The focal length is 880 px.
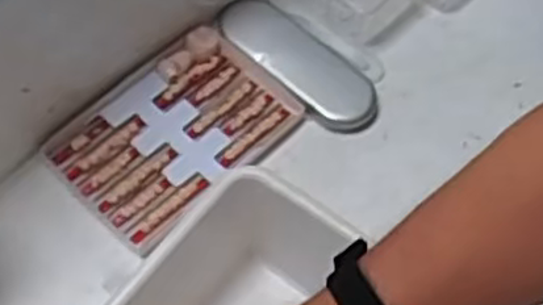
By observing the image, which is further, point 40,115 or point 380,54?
point 380,54

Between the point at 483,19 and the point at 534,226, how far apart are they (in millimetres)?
463

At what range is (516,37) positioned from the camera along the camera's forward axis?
85.8cm

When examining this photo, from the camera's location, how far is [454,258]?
455mm

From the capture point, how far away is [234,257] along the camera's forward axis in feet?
2.33

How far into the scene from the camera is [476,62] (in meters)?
0.84

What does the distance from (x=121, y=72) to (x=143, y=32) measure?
5.7 centimetres

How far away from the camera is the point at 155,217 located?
732mm

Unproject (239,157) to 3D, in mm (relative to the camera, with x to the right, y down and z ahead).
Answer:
(-28, 4, 773)

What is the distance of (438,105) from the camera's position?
2.648ft

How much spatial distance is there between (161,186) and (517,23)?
38.3 cm

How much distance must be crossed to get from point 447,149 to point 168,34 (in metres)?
0.28

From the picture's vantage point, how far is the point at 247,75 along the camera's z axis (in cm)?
81.3

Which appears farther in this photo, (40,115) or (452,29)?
(452,29)

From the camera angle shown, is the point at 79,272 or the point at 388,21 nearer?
the point at 79,272

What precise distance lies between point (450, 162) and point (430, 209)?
331mm

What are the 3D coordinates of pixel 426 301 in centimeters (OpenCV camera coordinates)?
(8.1, 7.8, 46.2)

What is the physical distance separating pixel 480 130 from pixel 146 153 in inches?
11.76

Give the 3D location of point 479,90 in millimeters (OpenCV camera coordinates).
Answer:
(190, -57, 820)

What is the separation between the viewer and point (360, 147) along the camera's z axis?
0.79m

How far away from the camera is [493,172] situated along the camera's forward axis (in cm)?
45.5
